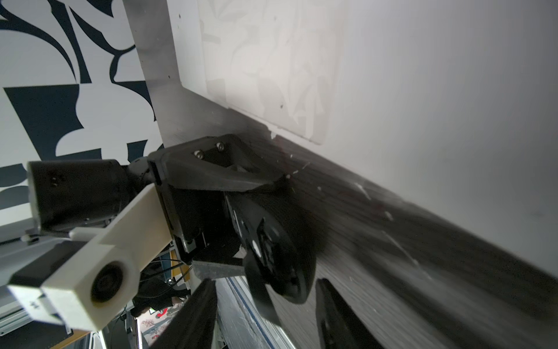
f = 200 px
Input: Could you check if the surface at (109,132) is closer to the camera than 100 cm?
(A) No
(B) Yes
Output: B
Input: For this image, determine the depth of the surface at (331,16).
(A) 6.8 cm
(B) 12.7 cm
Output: A
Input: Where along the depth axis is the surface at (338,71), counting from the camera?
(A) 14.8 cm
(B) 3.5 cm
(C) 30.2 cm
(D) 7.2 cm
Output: D
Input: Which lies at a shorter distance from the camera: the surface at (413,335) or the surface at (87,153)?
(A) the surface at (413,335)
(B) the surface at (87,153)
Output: A
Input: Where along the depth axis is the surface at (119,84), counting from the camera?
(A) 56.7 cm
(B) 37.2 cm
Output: A
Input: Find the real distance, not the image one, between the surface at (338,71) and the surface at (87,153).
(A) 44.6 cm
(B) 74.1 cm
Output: B
